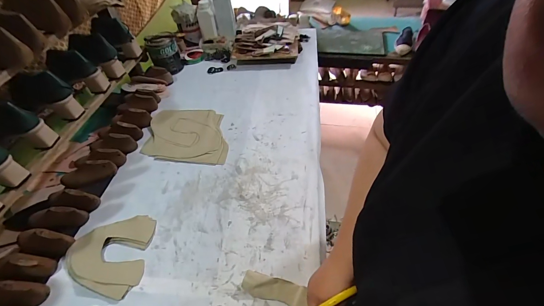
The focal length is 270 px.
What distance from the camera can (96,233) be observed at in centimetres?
61.9

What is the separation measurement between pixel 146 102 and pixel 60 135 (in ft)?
0.908

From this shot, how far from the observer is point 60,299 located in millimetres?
537

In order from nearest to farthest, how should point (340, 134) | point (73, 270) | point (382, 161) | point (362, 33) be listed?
point (382, 161) → point (73, 270) → point (362, 33) → point (340, 134)

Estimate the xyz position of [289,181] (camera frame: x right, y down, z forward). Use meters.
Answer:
(0.044, 0.073, 0.697)

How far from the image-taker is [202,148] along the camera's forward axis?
2.578ft

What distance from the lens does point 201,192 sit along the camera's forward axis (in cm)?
69.2

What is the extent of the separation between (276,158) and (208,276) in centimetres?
34.1

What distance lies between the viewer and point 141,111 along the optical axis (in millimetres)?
845

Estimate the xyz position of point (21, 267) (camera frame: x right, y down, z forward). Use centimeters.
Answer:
(-50.1, 22.8, 53.7)

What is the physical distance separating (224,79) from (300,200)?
60.5 centimetres

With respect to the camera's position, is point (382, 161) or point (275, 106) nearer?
point (382, 161)

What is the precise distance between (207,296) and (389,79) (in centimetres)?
151.7

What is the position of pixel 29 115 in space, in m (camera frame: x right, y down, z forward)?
(-0.569, -0.088, 0.630)

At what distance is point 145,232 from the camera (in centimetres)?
62.3

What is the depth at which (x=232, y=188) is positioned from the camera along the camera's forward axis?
0.691m

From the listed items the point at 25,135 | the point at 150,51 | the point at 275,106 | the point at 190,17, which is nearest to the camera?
the point at 25,135

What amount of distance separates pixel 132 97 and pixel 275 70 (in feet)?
1.704

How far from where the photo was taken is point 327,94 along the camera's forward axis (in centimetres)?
172.7

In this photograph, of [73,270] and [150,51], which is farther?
[150,51]

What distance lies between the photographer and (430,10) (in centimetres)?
144.8

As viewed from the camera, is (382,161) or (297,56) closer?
(382,161)

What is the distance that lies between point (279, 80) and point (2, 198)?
832 millimetres
